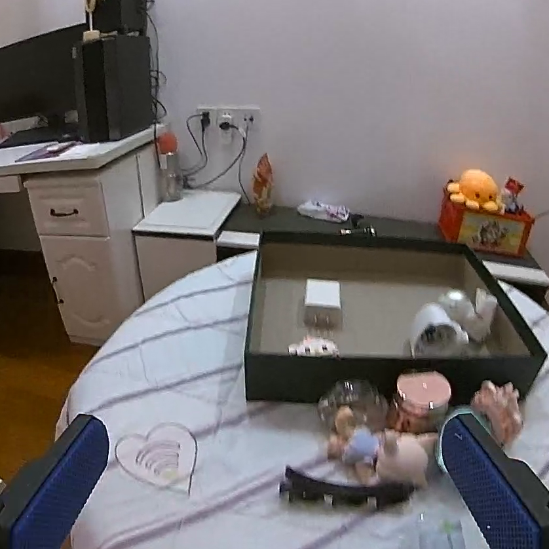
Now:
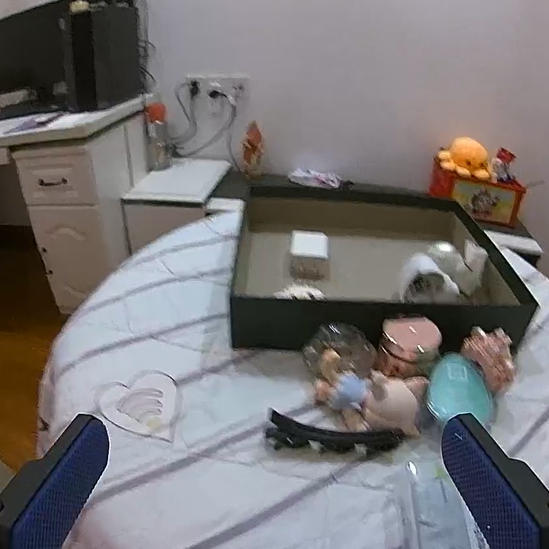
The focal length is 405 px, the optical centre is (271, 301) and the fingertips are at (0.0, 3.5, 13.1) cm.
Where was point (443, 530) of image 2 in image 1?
out of view
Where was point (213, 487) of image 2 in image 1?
[229, 539]
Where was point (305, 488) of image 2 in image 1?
[318, 540]
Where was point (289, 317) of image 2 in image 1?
[303, 372]
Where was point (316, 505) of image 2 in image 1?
out of view
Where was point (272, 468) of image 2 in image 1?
[287, 520]
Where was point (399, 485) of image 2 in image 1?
[408, 536]
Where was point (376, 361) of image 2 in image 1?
[388, 415]
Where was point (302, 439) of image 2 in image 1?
[315, 492]
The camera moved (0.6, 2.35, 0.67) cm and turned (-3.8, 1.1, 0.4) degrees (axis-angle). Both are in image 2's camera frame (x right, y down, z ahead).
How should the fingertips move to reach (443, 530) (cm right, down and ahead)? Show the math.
Match in image 1: out of view, so can't triangulate
Depth ≈ 20.6 cm
Right of the camera ≈ 10.8 cm
Down from the camera ≈ 14.3 cm
Offset = (right, down, depth) − fingertips = (10.8, 14.3, 20.6) − (0.0, 3.5, 13.1) = (10.8, 10.8, 7.5) cm
Between the fingers? no
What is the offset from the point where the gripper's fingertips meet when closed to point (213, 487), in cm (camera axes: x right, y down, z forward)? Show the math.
Match in image 1: (229, 539)
Lens distortion: too large to triangulate
Depth ≈ 23.3 cm
Right of the camera ≈ -3.6 cm
Down from the camera ≈ 11.7 cm
Offset = (right, down, depth) − fingertips = (-3.6, 11.7, 23.3) − (0.0, 3.5, 13.1) = (-3.6, 8.2, 10.2) cm
Between the fingers? no
